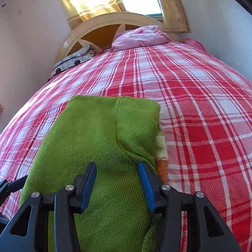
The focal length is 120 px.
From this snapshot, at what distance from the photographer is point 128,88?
0.319 m

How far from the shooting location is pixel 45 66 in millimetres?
1477

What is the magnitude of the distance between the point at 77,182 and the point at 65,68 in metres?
1.485

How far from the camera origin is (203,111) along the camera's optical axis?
19.0 cm

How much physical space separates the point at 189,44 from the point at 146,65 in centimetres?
110.3

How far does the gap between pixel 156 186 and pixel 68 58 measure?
5.104ft

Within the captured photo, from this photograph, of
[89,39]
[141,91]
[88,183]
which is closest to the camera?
[88,183]

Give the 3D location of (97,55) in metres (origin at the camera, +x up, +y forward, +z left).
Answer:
(0.856, 1.224, 0.325)

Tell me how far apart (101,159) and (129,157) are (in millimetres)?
32

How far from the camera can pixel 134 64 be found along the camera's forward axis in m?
0.483

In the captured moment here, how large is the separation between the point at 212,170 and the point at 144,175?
0.100m

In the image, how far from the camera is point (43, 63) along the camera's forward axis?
4.705 feet

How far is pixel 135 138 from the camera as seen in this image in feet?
0.457

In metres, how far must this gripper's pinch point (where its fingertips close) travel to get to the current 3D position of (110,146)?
0.026

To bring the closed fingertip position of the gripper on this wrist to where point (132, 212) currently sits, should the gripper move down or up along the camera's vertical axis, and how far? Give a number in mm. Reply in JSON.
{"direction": "down", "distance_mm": 38}

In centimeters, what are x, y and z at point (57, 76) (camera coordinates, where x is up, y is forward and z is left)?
(56.6, 107.2, 73.5)

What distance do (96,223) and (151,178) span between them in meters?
0.074

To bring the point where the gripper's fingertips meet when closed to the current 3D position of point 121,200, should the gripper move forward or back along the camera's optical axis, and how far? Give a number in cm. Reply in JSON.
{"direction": "back", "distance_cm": 2.6}

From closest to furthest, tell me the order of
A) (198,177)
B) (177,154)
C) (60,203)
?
(60,203) < (198,177) < (177,154)

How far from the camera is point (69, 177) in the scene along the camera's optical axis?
123 mm

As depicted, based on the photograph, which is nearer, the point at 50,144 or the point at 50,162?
the point at 50,162

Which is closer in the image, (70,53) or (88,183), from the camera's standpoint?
(88,183)

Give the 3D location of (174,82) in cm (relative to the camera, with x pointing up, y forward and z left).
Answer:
(11.5, 28.5, -13.1)

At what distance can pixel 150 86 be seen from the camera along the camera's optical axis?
299 mm

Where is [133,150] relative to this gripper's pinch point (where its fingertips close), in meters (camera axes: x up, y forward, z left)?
(0.017, 0.004, -0.018)

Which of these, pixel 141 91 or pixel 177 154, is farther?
pixel 141 91

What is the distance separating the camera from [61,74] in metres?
1.081
